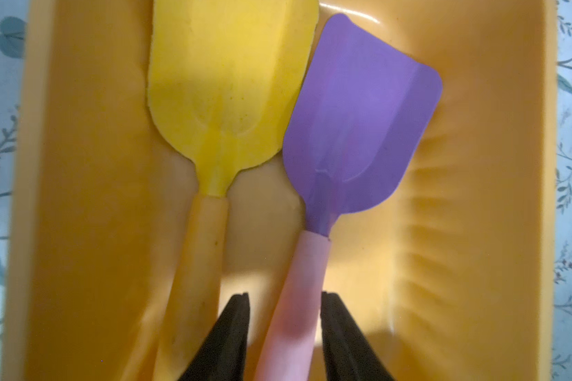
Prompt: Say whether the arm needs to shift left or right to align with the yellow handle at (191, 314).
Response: left

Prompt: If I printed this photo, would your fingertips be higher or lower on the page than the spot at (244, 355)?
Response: higher

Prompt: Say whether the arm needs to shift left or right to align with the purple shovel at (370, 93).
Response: right

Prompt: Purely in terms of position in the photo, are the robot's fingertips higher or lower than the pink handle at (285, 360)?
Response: higher

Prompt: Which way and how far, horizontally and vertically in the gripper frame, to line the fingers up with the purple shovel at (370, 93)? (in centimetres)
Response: 4.7 right, 6.9 up

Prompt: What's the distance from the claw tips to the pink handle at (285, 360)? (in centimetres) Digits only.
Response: 3.1

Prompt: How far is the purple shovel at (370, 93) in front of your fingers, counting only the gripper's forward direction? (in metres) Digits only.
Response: 0.064

